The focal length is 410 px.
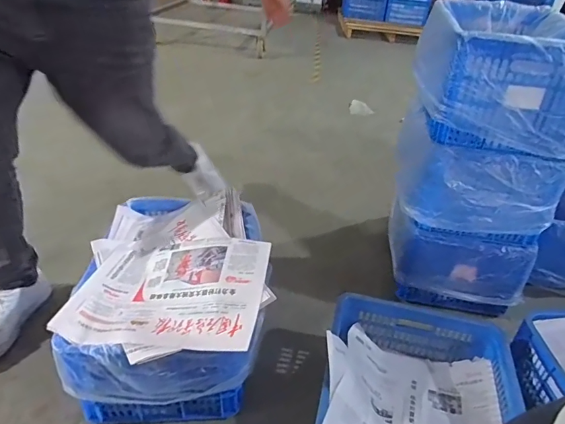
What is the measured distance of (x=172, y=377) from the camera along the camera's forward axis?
2.693 feet

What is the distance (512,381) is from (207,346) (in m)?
0.649

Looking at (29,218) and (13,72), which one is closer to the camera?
(13,72)

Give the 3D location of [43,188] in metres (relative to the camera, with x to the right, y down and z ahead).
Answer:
(-0.868, -0.089, 1.596)

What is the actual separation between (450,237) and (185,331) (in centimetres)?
68.2

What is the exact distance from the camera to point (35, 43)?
2.640 feet

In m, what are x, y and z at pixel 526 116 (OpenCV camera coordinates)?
(0.546, -0.214, 0.858)

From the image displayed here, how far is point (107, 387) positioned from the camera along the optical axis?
32.39 inches

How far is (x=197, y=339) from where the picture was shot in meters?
0.797

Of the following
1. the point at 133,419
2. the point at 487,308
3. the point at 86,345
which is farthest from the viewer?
the point at 487,308

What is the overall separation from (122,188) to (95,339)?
98.9 centimetres

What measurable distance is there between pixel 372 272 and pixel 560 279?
0.598 metres

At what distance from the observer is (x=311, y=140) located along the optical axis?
2087 millimetres

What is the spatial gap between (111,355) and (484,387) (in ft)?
2.624

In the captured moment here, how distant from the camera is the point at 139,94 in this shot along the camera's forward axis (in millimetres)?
967

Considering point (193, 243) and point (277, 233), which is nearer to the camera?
point (193, 243)

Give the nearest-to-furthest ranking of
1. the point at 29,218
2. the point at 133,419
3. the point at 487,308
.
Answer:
1. the point at 133,419
2. the point at 487,308
3. the point at 29,218

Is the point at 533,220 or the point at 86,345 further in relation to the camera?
the point at 533,220

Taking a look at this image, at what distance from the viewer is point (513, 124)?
86.3 centimetres

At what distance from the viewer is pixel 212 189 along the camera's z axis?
60.73 inches

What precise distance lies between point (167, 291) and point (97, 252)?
0.215m

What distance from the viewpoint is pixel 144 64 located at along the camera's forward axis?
93.3 cm

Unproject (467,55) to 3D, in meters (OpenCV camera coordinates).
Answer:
(0.398, -0.336, 0.831)
